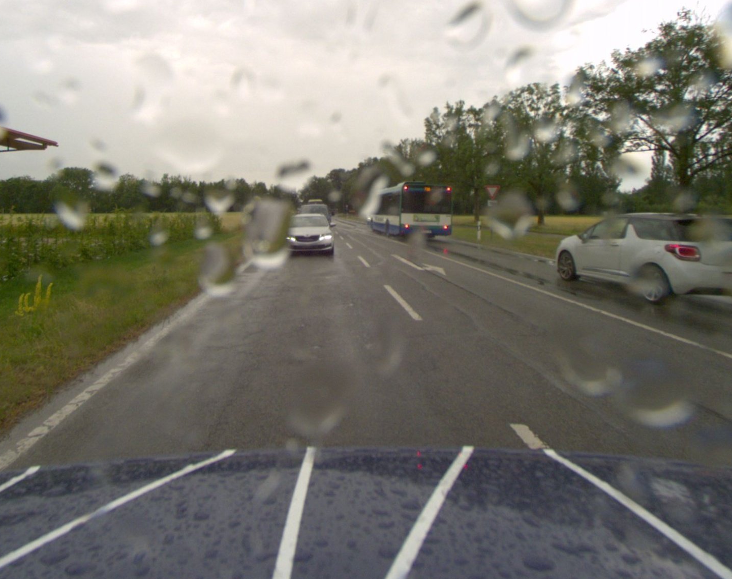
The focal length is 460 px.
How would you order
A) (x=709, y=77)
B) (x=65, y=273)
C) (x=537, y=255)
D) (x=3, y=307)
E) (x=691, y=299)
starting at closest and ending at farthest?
1. (x=691, y=299)
2. (x=3, y=307)
3. (x=65, y=273)
4. (x=537, y=255)
5. (x=709, y=77)

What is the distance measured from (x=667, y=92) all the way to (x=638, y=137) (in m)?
4.72

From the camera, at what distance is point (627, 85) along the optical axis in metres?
21.2

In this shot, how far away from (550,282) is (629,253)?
2.49 meters

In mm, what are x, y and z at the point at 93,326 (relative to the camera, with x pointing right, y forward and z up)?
(-3937, 6393, -537)

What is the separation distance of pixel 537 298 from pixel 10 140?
118 feet

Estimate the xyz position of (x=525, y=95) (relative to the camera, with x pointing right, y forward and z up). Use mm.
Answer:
(12806, 37575, 15826)

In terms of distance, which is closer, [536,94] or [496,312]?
[496,312]

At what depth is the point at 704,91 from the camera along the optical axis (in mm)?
20915

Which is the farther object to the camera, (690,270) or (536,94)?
(536,94)

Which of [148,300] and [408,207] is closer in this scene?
[148,300]

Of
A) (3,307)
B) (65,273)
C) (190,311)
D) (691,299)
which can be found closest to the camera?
(691,299)

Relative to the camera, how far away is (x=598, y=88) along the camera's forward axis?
22068mm

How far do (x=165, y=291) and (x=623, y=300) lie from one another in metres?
8.29

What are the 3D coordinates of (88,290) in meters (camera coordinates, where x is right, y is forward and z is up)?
(-7.16, 11.23, -0.06)

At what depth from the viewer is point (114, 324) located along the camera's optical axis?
631cm

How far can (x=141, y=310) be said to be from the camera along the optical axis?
24.0 feet

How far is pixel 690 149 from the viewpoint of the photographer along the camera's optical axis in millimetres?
22893

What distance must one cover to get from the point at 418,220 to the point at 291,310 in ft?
47.1

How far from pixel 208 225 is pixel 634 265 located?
2876 cm

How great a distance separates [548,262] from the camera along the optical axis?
1533 centimetres

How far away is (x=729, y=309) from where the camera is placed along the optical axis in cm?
662

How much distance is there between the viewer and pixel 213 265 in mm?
12882
